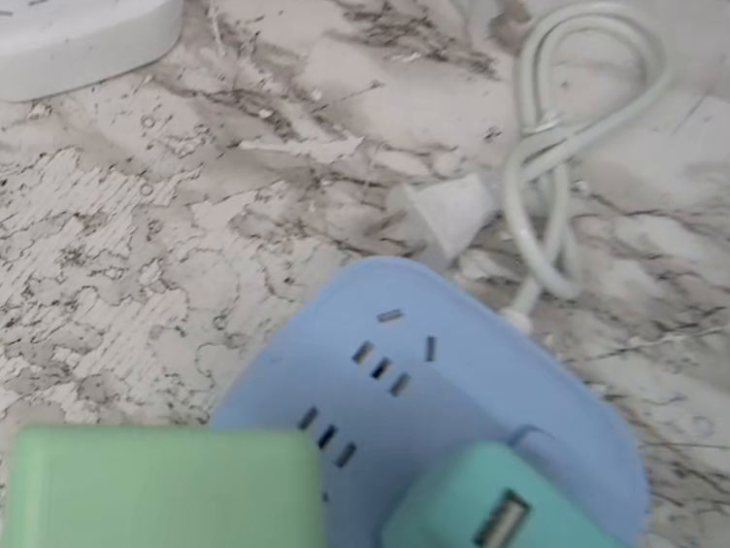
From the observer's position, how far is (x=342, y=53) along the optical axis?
29.7 cm

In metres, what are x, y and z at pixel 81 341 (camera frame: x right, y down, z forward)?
(-0.099, 0.023, 0.213)

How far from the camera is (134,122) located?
0.847 ft

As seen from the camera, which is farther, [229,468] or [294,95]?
[294,95]

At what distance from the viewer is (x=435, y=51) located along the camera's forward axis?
0.308 meters

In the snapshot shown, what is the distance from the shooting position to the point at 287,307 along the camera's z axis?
236mm

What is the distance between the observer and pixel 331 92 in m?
0.286

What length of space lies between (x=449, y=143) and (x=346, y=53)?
0.060 metres

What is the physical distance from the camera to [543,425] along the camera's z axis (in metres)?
0.203

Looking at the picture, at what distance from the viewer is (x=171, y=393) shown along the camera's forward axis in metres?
0.212

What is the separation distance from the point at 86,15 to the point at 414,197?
0.474ft

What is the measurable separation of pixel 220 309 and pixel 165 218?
4.2cm

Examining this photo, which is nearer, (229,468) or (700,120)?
(229,468)

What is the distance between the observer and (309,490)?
3.32 inches

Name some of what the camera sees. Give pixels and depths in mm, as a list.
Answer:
- blue power strip (485, 359): 209 mm
- green plug (159, 539): 76 mm

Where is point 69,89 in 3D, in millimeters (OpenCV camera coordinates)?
(-126, -74, 255)

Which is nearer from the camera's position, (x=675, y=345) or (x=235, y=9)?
(x=675, y=345)

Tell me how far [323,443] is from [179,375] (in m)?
0.060
